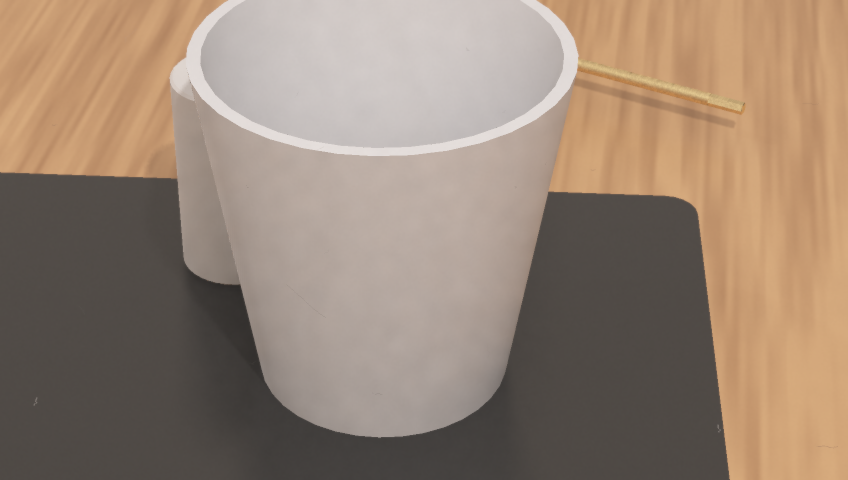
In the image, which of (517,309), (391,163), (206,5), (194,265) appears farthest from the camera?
(206,5)

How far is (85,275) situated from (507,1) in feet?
0.429

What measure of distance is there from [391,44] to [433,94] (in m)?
0.015

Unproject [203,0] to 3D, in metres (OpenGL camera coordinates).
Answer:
(-0.069, 0.075, -0.598)

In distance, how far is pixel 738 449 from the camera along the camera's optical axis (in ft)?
1.391

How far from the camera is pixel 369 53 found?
1.452 feet

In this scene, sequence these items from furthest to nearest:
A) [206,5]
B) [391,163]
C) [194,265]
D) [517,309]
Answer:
[206,5] → [194,265] → [517,309] → [391,163]

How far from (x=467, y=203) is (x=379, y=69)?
73 millimetres

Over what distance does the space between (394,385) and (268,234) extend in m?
0.046

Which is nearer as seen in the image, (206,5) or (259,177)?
(259,177)

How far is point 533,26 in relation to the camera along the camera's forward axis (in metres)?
0.420

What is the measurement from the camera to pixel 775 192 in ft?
1.673

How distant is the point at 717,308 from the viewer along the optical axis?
46.7cm

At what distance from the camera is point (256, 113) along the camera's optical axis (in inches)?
17.01

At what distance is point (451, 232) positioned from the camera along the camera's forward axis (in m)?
0.386

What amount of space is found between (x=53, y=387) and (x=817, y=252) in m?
0.195

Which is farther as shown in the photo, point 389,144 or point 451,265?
point 389,144

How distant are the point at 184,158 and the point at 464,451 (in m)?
0.100

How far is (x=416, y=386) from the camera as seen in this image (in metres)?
0.415

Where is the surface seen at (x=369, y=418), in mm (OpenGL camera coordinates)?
(-12, -40, -421)

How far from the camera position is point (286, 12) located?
43.1cm

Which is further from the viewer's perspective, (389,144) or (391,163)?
(389,144)

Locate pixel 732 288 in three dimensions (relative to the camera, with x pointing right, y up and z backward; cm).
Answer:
(7.7, -1.2, -47.4)
